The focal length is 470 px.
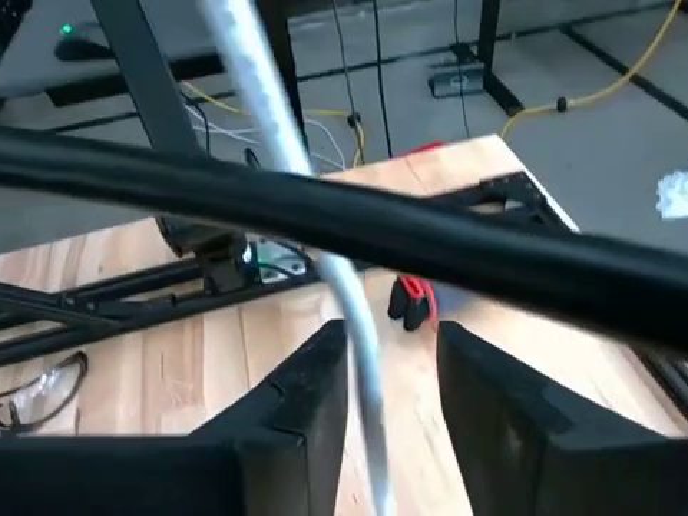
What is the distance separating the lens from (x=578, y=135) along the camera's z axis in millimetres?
1952

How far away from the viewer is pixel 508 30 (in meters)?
2.680

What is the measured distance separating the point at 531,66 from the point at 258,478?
2.726 meters

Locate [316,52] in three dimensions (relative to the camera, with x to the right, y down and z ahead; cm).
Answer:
(-16.6, -123.3, 277.2)

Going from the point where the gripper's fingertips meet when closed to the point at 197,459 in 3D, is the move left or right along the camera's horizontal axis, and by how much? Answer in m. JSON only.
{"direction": "left", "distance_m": 0.023}

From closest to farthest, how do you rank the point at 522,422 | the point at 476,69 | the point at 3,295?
the point at 522,422 < the point at 3,295 < the point at 476,69

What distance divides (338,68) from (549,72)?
3.659 ft

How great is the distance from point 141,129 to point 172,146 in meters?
2.119

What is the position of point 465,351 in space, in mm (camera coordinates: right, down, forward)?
(23, 17, 85)

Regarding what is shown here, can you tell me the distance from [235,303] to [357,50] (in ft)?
8.364

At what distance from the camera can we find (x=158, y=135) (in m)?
0.403

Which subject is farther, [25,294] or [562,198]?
[562,198]

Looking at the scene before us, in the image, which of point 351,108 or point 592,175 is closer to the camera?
point 592,175

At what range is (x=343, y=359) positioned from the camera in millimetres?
85

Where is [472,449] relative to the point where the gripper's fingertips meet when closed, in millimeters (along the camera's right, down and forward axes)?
(11, 16, -27)

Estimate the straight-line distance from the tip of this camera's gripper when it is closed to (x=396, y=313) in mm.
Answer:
352

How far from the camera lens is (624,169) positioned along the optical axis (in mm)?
1776

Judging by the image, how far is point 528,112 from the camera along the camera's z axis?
2.106 m

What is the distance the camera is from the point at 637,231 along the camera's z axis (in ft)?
5.128

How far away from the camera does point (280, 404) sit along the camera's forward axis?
6.6cm

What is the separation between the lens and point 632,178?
1.739 m

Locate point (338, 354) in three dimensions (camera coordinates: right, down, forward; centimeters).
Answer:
(-0.1, 1.8, 8.5)

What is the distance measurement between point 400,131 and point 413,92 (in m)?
0.346

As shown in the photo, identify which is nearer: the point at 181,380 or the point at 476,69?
the point at 181,380

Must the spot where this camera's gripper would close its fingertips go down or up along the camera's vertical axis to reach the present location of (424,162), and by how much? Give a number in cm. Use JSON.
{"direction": "up", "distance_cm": 15.3}

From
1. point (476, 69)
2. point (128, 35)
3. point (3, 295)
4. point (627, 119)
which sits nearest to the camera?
point (128, 35)

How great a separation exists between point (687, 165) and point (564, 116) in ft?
1.741
